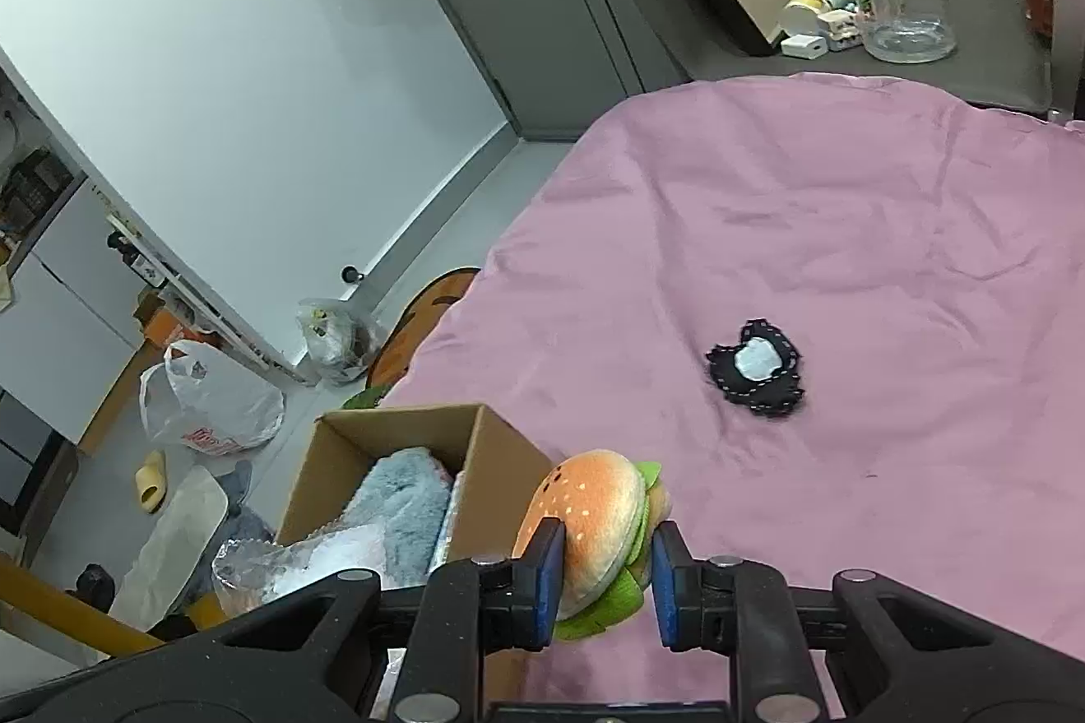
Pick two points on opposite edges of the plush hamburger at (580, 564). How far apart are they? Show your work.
Actual span ~ 4.8 cm
Edge pixels: (560, 639), (613, 452)
Span in pixels = sqrt((613 - 560)**2 + (639 - 452)**2) = 194 px
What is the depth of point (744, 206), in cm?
48.1
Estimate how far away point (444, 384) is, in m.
0.508
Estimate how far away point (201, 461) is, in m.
1.430
